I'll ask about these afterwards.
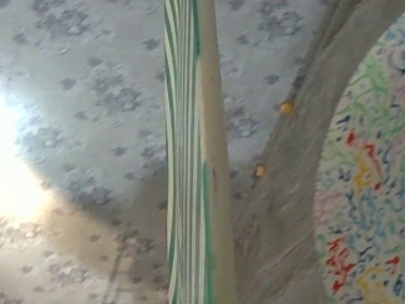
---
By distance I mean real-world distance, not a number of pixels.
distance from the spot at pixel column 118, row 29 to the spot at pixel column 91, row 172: 15 centimeters.
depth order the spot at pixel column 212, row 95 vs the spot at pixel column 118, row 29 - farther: The spot at pixel column 118, row 29.
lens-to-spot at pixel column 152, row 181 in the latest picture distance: 54 centimeters.
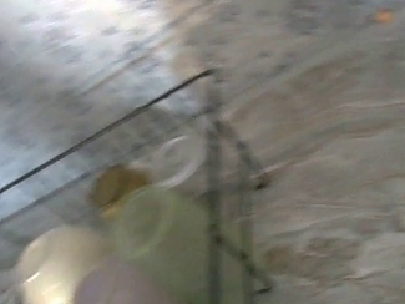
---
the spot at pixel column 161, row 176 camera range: 43 centimeters.
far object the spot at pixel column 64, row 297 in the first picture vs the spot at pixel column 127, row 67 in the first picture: The spot at pixel column 64, row 297 in the first picture.
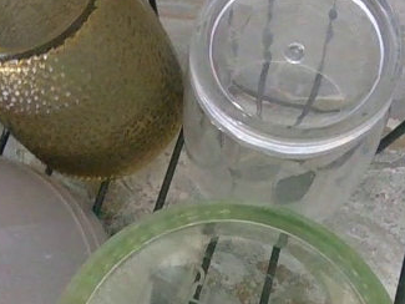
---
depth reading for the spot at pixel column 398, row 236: 21 centimeters.
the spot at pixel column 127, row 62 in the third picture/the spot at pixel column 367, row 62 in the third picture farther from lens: The spot at pixel column 127, row 62 in the third picture.
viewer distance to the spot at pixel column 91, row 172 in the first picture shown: 51 centimeters.
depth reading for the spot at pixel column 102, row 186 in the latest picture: 22 centimeters.
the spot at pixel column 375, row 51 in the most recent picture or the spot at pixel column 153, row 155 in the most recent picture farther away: The spot at pixel column 153, row 155 in the most recent picture.
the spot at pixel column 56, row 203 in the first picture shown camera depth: 52 centimeters.
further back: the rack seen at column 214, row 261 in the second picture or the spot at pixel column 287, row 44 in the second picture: The spot at pixel column 287, row 44 in the second picture.
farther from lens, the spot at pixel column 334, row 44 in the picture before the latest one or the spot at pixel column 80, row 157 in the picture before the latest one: The spot at pixel column 80, row 157 in the picture before the latest one.
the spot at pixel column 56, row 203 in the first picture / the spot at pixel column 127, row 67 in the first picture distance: 17 centimeters.
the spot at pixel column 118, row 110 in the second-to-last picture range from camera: 64 centimeters.
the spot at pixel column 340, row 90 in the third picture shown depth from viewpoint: 13 centimeters.
